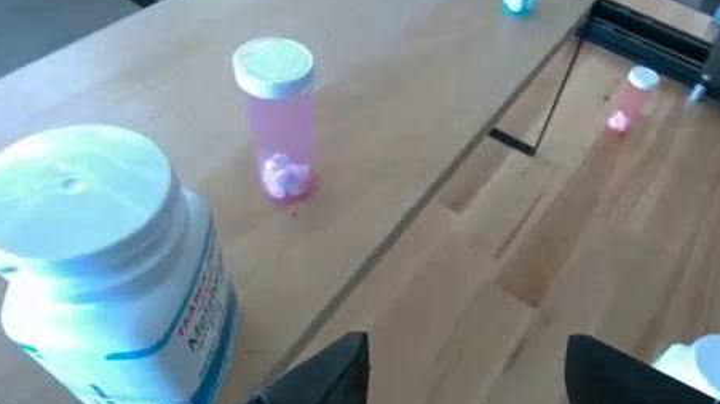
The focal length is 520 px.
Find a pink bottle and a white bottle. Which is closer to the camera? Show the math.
Pink bottle: pixel (275, 72), depth ~ 17.3 cm
White bottle: pixel (87, 225), depth ~ 10.3 cm
Depths: 10.3 < 17.3
Answer: white bottle
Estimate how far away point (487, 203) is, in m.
0.436
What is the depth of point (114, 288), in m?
0.109
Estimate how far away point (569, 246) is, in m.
0.422
